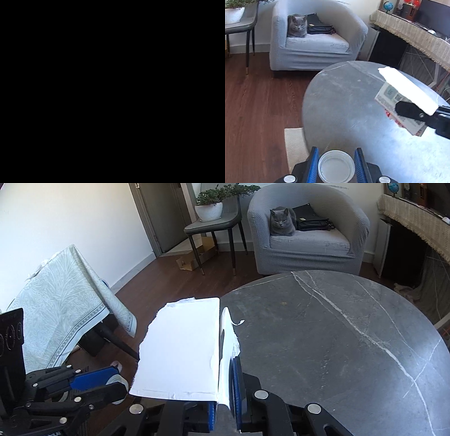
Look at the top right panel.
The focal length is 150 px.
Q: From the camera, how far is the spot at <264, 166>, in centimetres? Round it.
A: 57 centimetres
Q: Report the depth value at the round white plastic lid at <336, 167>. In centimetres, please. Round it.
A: 11 centimetres
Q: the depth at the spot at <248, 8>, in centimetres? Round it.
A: 104 centimetres
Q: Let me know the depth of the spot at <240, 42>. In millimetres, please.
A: 1305 millimetres
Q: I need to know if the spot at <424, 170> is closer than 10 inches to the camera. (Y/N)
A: Y
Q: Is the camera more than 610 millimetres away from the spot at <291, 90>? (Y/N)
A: Y
